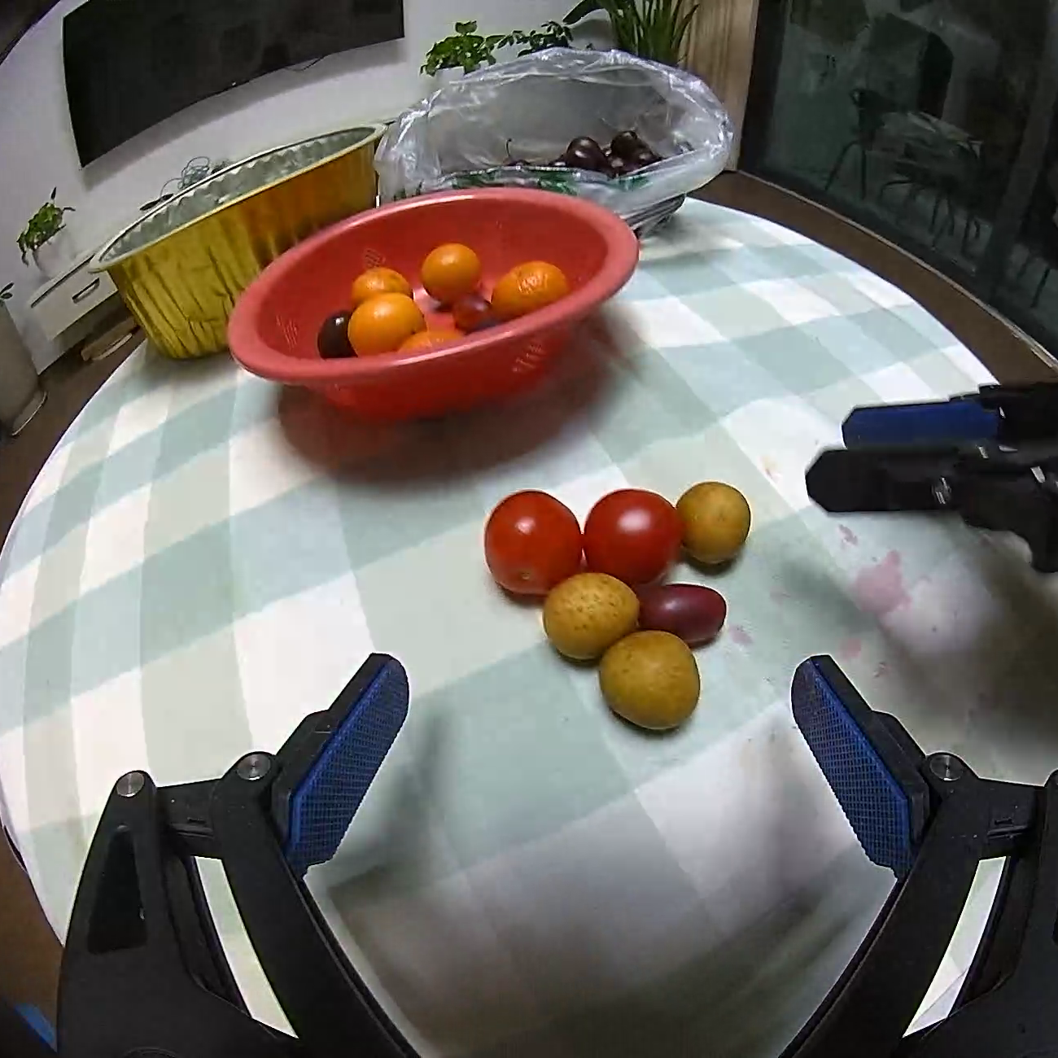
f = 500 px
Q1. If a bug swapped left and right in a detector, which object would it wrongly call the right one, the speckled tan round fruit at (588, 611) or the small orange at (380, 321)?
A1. the small orange

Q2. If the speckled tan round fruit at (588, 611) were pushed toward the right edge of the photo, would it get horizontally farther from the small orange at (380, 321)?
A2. yes

